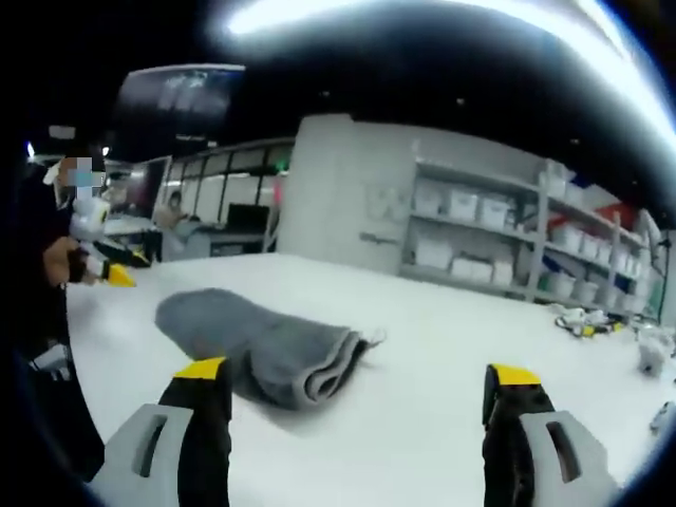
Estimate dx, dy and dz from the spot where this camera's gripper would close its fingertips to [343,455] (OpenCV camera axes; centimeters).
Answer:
(-1.8, 11.4, 1.6)

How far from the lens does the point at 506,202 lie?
8.344 ft

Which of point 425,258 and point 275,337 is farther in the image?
point 425,258

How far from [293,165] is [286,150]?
0.883m

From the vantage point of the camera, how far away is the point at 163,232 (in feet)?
7.143

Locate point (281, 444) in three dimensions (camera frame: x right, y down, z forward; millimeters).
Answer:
(-63, 161, 144)

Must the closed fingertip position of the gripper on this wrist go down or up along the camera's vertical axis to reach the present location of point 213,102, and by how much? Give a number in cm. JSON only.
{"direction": "up", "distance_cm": 63.2}

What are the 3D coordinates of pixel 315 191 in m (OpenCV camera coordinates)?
(-0.536, -1.063, 3.154)

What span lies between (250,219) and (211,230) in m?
1.449

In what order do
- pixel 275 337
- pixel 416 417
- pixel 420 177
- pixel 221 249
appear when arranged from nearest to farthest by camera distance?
pixel 416 417
pixel 275 337
pixel 221 249
pixel 420 177

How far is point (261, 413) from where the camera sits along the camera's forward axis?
177mm

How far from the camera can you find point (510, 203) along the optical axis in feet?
8.285

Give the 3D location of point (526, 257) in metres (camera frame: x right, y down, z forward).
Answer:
(2.534, -0.096, 2.526)

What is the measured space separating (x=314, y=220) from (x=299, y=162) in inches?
38.65

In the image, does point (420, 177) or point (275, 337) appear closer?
point (275, 337)

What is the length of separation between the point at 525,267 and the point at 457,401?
3325 millimetres

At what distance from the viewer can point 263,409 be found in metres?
0.183

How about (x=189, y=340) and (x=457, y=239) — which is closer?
(x=189, y=340)

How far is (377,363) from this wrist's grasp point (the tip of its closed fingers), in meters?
0.215

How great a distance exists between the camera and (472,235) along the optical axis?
2.705m

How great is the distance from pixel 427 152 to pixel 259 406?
334.2 cm

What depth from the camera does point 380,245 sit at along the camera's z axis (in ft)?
10.034

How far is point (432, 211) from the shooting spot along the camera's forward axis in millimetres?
2391

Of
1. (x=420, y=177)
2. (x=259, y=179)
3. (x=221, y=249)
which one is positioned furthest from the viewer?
(x=259, y=179)

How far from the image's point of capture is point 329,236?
3185mm

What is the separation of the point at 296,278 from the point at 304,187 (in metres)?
2.726

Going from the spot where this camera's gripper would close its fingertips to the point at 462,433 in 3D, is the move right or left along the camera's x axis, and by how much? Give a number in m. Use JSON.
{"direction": "right", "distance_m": 0.109}
